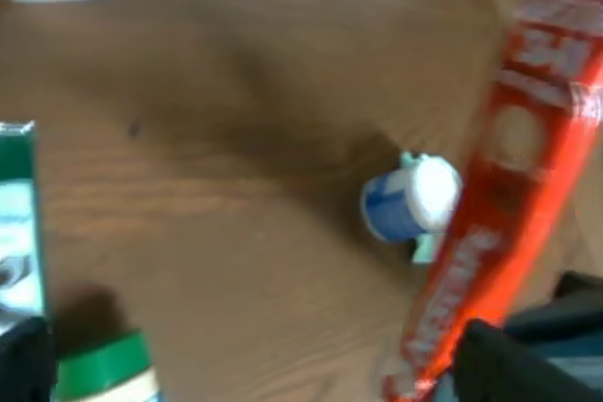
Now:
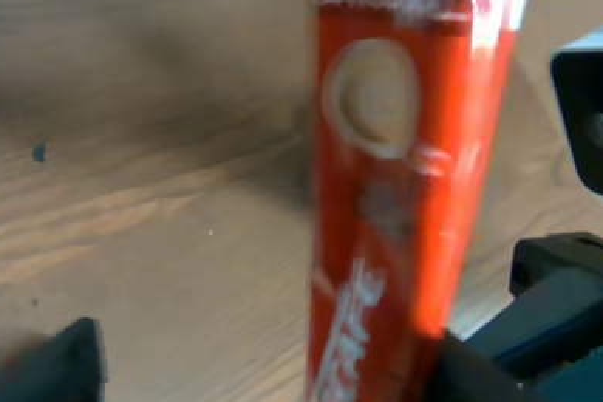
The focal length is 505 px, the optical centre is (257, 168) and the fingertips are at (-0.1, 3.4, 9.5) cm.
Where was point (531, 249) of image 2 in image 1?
[569, 278]
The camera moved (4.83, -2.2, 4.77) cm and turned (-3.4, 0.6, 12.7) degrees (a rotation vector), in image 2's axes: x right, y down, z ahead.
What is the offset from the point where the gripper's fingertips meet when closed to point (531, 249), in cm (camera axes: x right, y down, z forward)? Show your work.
Match in image 1: (569, 278)
Lens distortion: small
With the camera's turn undone = (569, 278) rotated by (3.4, -0.6, -12.7) degrees = (573, 177)
Disparity in y = 177 − 249 = -72 px
Pixels from centre = 177 − 168 = 9 px
Depth = (focal length × move down − pixels from centre × move ahead) ÷ disparity = (505 × (-2.2) − 9 × 4.77) ÷ (-72) = (-1111 − 42.93) ÷ (-72) = -1153.93 ÷ (-72) = 16.0 cm
Right of the camera = (x − centre x) × depth ÷ focal length = (531 − 257) × 16.0 ÷ 505 = 8.7 cm
Down from the camera = (y − centre y) × depth ÷ focal length = (249 − 168) × 16.0 ÷ 505 = 2.6 cm
From the fingertips = (right, down, depth) − fingertips = (8.7, 2.6, 16.0) − (-0.1, 3.4, 9.5) = (8.8, -0.8, 6.5) cm
Between the fingers? no
